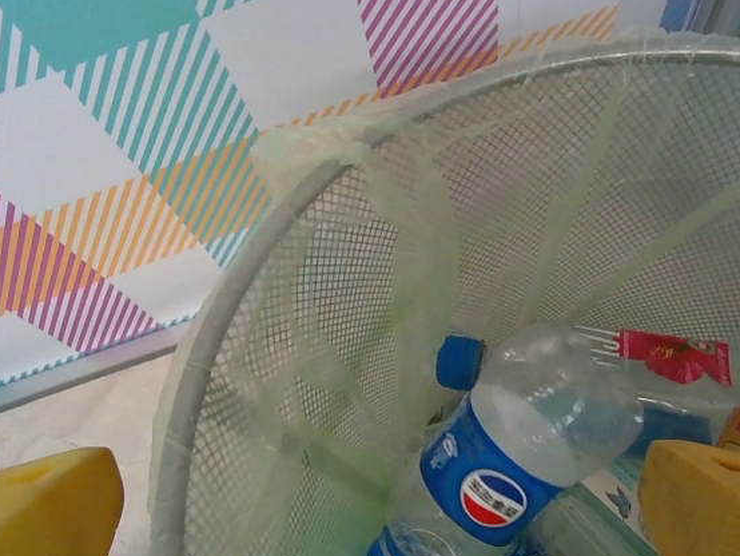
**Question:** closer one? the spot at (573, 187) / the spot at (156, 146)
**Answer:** The spot at (573, 187).

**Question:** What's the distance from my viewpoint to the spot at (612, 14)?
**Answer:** 36.3 centimeters.

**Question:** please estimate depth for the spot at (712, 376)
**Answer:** 24.1 centimeters.

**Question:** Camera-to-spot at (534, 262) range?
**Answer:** 26.0 centimeters.

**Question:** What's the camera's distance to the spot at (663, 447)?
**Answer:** 8.7 centimeters.

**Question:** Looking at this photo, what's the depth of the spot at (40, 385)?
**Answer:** 50.7 centimeters.

